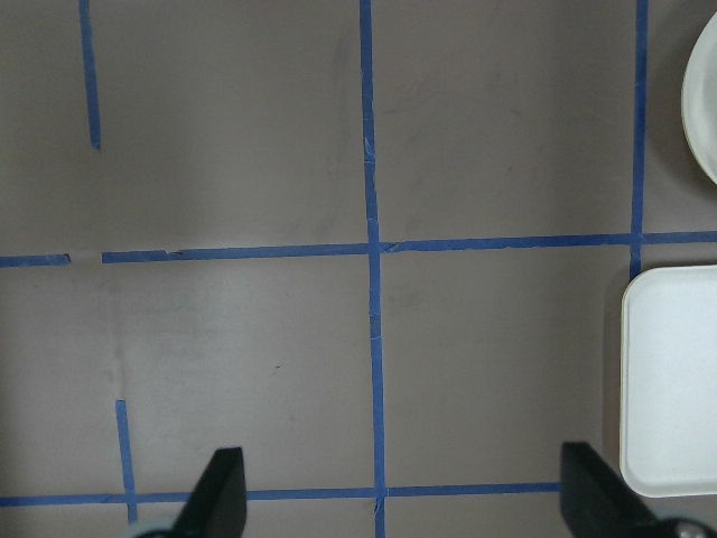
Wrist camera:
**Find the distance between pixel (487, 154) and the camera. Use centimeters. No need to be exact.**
46

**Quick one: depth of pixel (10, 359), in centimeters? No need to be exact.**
50

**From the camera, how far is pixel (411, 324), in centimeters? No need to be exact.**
49

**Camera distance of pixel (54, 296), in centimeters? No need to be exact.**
49

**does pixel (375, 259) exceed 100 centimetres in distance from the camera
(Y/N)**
N.

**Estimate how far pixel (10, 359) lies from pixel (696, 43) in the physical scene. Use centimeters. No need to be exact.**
67

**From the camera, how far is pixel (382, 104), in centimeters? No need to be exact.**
46

